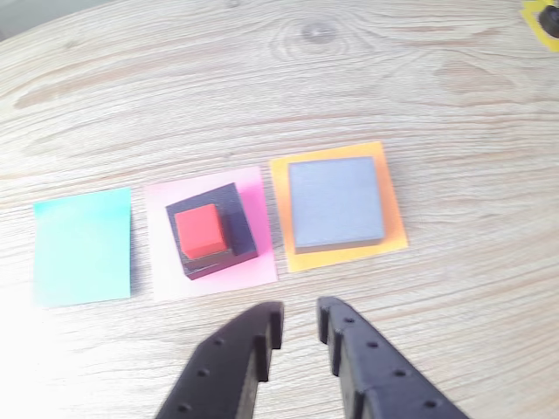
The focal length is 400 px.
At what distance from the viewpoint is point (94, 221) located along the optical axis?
362 mm

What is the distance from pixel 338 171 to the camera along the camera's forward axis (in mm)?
350

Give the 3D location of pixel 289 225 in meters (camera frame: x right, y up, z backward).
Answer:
(0.016, -0.024, -0.346)

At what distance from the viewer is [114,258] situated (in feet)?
1.128

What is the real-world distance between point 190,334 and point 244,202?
4.98 inches

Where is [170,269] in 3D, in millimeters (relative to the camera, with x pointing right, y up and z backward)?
(-89, -63, -339)

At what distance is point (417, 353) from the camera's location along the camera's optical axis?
0.305 meters

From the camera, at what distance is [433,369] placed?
0.976 feet

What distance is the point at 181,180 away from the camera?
0.371 metres

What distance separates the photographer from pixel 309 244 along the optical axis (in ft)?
1.075

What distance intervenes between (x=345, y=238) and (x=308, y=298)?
5.9 cm

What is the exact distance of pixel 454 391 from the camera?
28.6 cm

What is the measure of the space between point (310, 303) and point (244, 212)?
9.6 centimetres

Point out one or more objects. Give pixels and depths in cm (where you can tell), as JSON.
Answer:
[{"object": "blue square", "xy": [83, 247]}, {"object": "dark grey block", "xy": [229, 229]}, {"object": "pink square", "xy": [210, 230]}, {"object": "table", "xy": [263, 78]}, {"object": "black block", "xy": [245, 238], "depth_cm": 33.1}, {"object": "wide grey block", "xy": [336, 201]}]

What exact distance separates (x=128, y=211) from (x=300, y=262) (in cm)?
16.8
